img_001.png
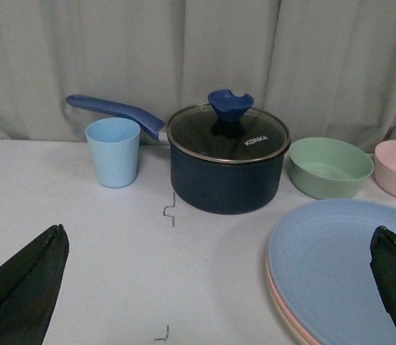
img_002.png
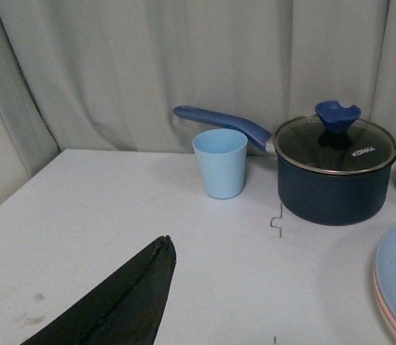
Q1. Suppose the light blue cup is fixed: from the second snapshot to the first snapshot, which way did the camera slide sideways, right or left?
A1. right

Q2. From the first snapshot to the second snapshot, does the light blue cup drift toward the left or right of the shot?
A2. right

